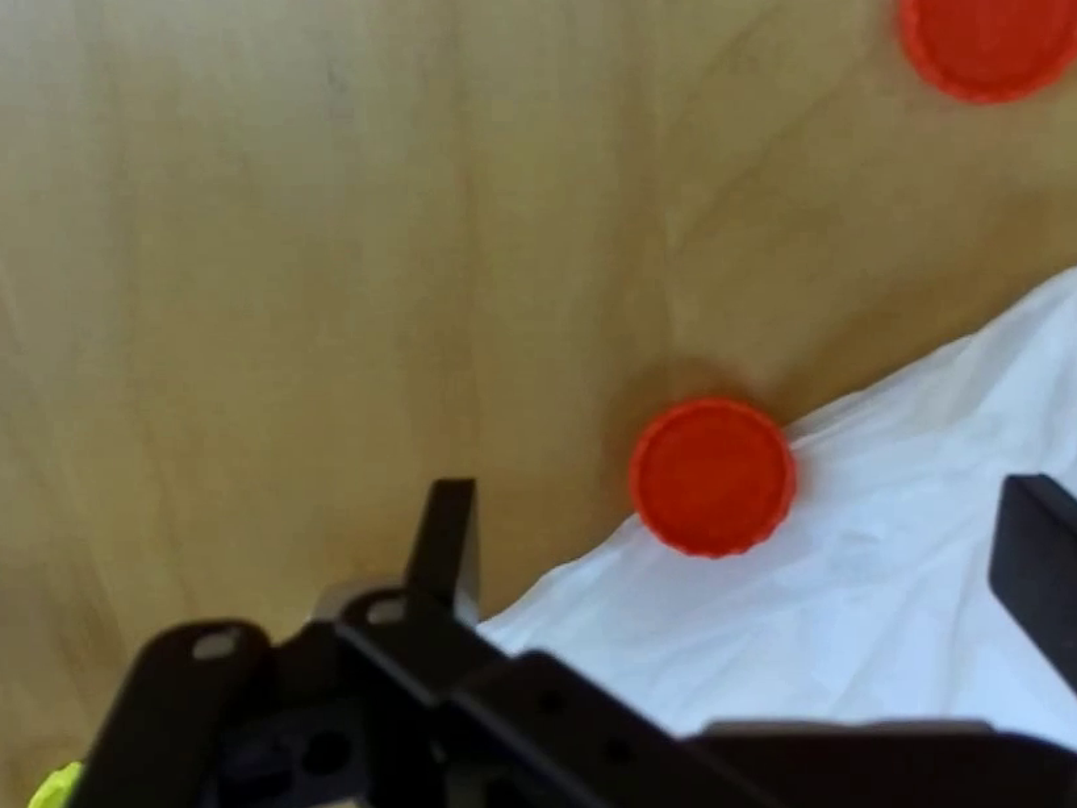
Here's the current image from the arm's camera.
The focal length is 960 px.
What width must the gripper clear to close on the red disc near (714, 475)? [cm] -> Looks like 3.2 centimetres.
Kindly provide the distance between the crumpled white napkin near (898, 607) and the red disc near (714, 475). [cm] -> About 5.5 centimetres.
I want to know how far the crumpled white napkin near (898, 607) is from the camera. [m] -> Somewhere near 0.206 metres.
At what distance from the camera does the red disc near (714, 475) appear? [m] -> Approximately 0.187 metres.
